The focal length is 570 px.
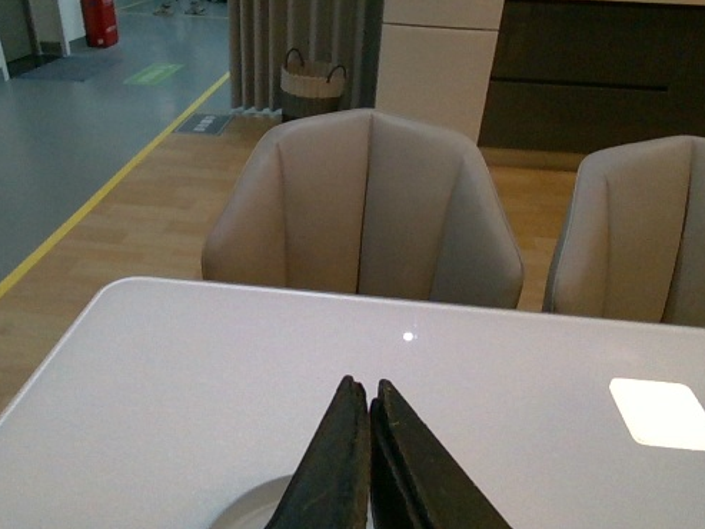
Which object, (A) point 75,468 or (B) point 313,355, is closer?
(A) point 75,468

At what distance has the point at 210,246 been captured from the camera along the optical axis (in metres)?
0.825

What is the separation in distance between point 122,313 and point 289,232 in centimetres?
28.9

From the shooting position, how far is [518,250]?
799 millimetres

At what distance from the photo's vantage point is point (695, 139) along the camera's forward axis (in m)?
0.885

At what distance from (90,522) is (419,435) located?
45.8 centimetres

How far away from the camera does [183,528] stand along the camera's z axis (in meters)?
0.438

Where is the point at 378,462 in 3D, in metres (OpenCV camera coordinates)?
(0.004, 0.029, 0.082)

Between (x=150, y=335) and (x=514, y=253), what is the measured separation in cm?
48.6

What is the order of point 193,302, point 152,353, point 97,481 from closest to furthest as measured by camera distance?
point 97,481 → point 152,353 → point 193,302

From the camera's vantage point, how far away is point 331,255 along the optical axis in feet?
2.944

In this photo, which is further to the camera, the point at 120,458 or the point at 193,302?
the point at 193,302

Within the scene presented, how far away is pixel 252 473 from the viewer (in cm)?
49.3

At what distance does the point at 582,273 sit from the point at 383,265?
11.13 inches

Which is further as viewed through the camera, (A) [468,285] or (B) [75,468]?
(A) [468,285]

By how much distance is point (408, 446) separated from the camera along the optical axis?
0.261 feet

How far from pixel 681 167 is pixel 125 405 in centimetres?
81.4

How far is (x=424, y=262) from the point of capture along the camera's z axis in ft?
2.885

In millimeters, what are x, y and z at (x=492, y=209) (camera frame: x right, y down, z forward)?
(193, -76, 810)

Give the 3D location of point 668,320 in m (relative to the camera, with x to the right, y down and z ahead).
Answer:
(0.471, 0.085, 0.880)

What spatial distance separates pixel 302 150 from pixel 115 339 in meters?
0.391

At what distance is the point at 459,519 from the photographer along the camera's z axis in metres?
0.067

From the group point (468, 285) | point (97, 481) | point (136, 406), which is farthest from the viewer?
point (468, 285)
